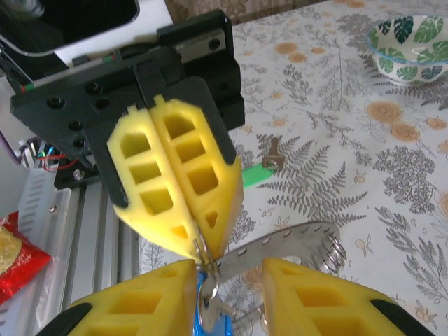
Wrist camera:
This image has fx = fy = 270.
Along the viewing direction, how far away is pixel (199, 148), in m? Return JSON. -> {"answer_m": 0.108}
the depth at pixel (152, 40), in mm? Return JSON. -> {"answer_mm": 127}
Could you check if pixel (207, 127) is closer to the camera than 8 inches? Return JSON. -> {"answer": true}
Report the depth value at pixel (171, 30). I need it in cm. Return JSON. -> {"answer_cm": 12.2}
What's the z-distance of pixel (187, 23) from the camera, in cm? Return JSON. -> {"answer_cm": 12.5}
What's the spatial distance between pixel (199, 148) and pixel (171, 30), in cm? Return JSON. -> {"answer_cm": 5.8}
